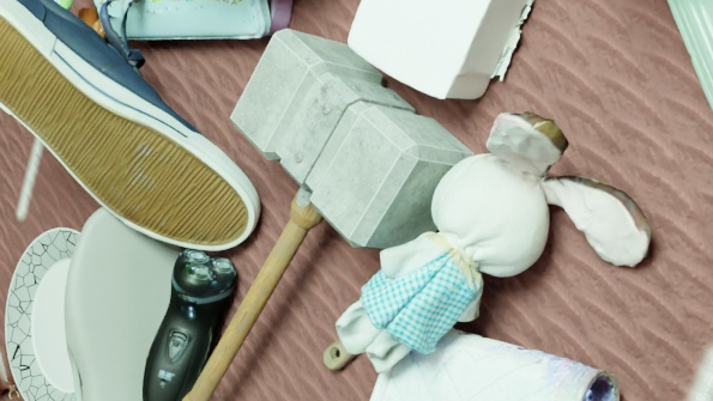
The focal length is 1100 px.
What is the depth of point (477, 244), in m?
0.652
